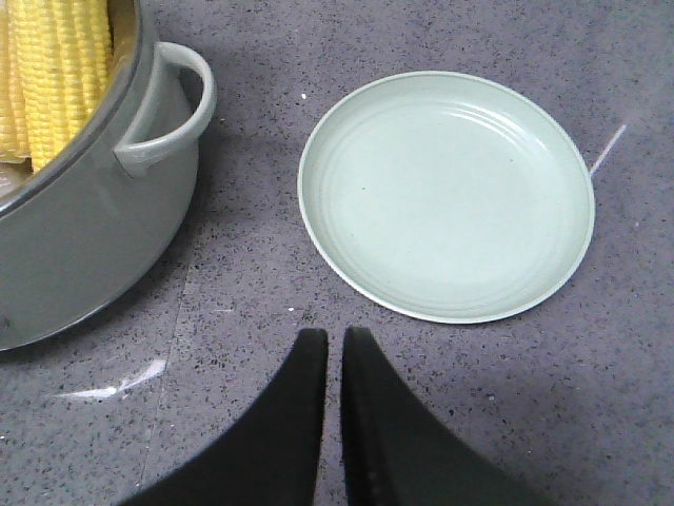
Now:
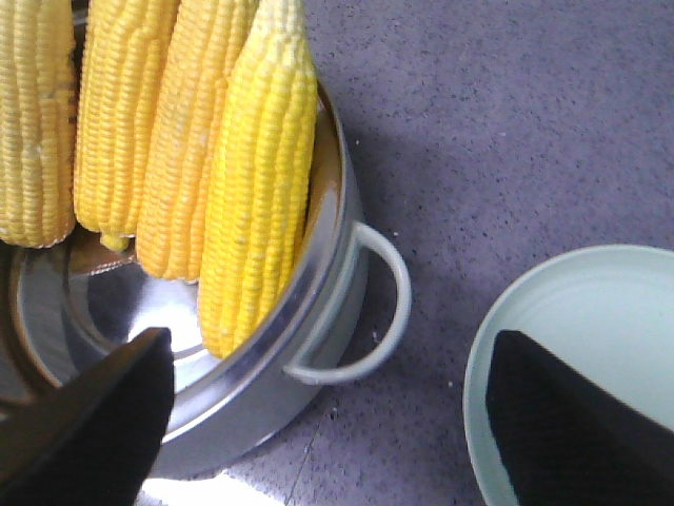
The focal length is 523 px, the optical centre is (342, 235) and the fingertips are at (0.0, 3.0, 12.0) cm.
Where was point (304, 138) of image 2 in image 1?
out of view
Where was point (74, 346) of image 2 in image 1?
out of view
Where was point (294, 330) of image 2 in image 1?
[114, 103]
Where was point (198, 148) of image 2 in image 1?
out of view
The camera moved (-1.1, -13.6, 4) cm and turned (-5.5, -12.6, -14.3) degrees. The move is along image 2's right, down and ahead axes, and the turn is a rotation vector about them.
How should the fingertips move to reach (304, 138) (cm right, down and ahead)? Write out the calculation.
Same point in image 1: out of view, so can't triangulate
Depth ~ 22.9 cm
Right of the camera = (x - centre x) * depth / focal length = (304 - 342) * 22.9 / 523 = -1.7 cm
Down from the camera = (y - centre y) * depth / focal length = (138 - 235) * 22.9 / 523 = -4.2 cm
Offset = (right, down, depth) - fingertips = (-1.7, -4.2, 22.9) - (0.0, 3.0, 12.0) = (-1.7, -7.2, 10.9) cm
Between the fingers? no
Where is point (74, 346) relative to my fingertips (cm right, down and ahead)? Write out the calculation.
Same point in image 1: out of view, so can't triangulate
Depth ~ 31.1 cm
Right of the camera = (x - centre x) * depth / focal length = (74 - 342) * 31.1 / 523 = -15.9 cm
Down from the camera = (y - centre y) * depth / focal length = (346 - 235) * 31.1 / 523 = 6.6 cm
Offset = (right, down, depth) - fingertips = (-15.9, 6.6, 31.1) - (0.0, 3.0, 12.0) = (-15.9, 3.6, 19.1) cm
Between the fingers? no
